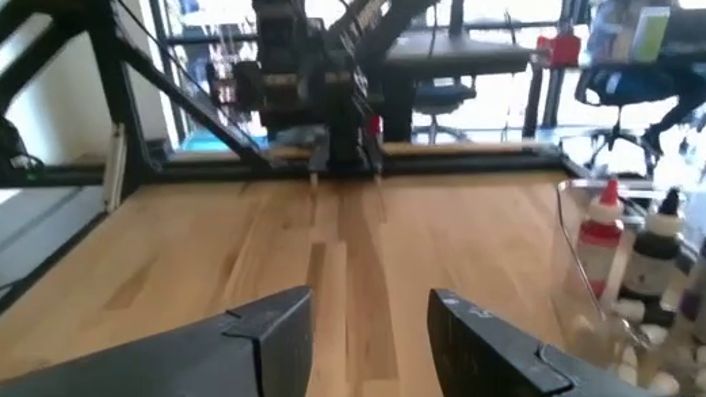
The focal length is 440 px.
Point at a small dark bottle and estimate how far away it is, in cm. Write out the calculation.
Position in the image: (649, 268)
Edge pixels: (639, 299), (676, 189)
Size in pixels = sqrt((676 - 639)^2 + (299 - 189)^2) = 116 px
Actual size ≈ 10.2 cm
Depth = focal length * actual size / size in pixels = 440 * 10.2 / 116 = 38.7 cm
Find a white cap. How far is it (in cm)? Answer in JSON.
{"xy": [661, 224], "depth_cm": 36.7}
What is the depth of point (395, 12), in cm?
70.8
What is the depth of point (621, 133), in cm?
310.2
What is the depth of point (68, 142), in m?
3.178
